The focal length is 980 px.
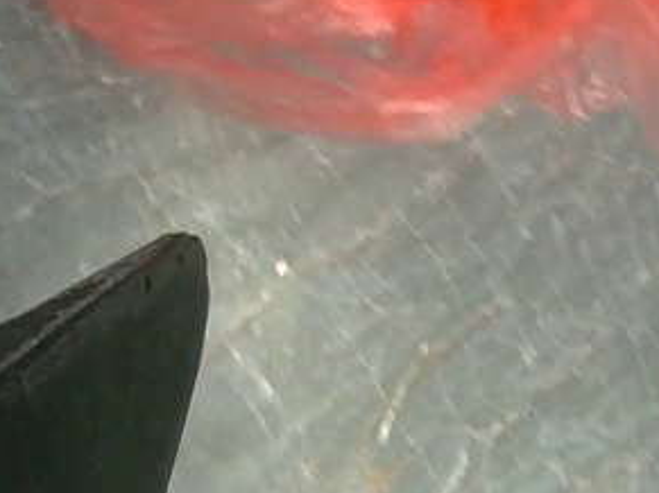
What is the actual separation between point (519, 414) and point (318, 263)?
9.5 cm

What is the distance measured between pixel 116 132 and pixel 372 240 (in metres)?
0.081

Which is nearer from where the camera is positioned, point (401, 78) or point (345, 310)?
point (401, 78)

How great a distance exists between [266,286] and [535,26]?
0.345 ft

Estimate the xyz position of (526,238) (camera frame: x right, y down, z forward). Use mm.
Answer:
(65, -3, 320)

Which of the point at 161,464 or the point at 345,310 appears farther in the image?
the point at 345,310

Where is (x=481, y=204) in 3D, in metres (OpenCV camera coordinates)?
(0.049, -0.013, 0.310)

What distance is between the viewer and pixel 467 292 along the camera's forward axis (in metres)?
0.314

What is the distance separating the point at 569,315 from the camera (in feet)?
1.093

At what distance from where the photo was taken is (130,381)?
12.6cm

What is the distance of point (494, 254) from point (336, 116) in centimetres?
10.1

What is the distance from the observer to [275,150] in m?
0.278

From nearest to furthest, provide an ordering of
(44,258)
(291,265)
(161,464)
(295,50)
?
1. (161,464)
2. (295,50)
3. (44,258)
4. (291,265)

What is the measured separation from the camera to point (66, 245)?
0.260 meters

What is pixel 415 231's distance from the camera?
30.1cm

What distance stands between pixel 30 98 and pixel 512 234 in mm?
151

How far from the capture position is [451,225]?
306mm

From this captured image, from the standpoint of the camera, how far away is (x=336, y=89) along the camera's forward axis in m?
0.234

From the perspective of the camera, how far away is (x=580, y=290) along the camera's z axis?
33.3 cm

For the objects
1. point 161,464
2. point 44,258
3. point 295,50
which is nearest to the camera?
point 161,464

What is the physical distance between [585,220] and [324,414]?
0.109 m

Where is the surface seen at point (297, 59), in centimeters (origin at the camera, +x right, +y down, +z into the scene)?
(-0.7, -4.4, 23.3)
